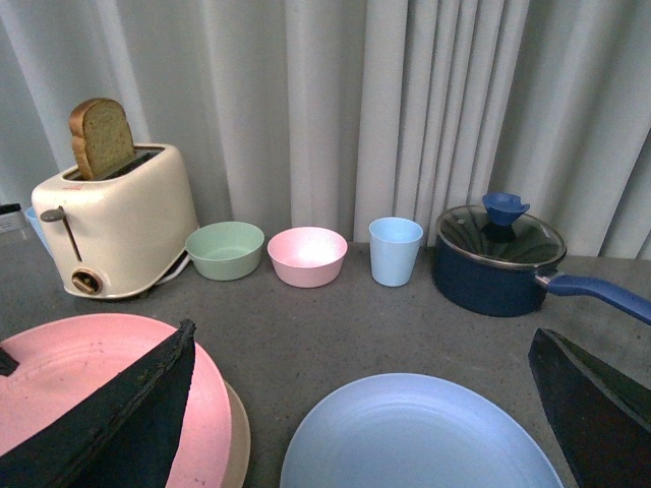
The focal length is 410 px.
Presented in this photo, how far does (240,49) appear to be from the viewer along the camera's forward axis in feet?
1.816

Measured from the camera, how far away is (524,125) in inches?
22.92

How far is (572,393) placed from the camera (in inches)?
3.36

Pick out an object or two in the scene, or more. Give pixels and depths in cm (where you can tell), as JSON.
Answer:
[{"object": "blue plate", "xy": [417, 438], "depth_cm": 37.0}, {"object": "cream plate", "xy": [237, 427]}, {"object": "pink plate", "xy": [71, 376], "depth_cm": 37.7}]

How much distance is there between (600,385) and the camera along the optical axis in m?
0.078

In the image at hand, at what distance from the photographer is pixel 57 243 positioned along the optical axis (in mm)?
492

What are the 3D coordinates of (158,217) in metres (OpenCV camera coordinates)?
(-0.231, -0.044, 0.557)

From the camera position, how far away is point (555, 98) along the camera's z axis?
0.540 meters

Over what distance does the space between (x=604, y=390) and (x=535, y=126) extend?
591mm

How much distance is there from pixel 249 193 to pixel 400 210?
24.7 cm

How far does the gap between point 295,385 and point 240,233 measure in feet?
1.004

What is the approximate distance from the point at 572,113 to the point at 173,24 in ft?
1.871

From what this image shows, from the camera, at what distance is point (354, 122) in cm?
61.5

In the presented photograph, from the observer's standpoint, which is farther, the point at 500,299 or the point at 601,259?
the point at 601,259

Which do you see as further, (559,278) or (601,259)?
(601,259)

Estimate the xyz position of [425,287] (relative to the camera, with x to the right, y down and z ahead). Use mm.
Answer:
(143, 55, 579)

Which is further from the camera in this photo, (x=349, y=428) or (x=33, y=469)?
(x=349, y=428)

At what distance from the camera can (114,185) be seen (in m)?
0.486
